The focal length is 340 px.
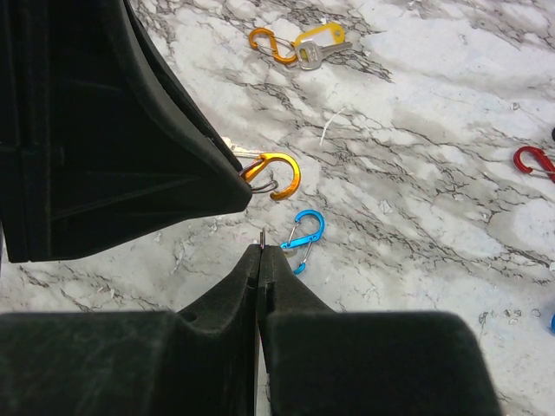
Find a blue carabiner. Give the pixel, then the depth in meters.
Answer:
(305, 231), 0.254 meters

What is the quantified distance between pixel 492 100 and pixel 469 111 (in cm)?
2.3

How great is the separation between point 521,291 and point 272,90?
0.803ft

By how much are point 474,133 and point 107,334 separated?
0.307m

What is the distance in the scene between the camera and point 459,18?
315 millimetres

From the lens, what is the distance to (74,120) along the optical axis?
3.13 inches

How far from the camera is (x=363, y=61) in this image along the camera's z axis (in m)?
0.304

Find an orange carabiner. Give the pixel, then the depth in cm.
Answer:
[275,48], 30.9 cm

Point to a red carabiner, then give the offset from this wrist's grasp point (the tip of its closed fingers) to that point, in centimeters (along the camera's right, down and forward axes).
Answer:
(533, 160), offset (20.6, -5.6, 11.4)

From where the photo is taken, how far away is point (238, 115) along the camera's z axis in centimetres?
29.1

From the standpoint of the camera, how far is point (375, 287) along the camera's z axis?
0.238 m

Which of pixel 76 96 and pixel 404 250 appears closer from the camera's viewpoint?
pixel 76 96

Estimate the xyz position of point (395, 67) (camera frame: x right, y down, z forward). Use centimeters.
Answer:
(10.3, -12.6, 30.0)

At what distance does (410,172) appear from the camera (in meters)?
0.266

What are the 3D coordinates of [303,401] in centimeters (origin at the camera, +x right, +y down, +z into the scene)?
(0.2, 1.6, 2.9)

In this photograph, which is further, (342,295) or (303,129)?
(303,129)

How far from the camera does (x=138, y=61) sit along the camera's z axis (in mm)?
72

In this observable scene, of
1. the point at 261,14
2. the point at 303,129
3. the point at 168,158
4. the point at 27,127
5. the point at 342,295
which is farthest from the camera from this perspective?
the point at 261,14

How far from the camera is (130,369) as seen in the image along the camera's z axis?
0.031 metres
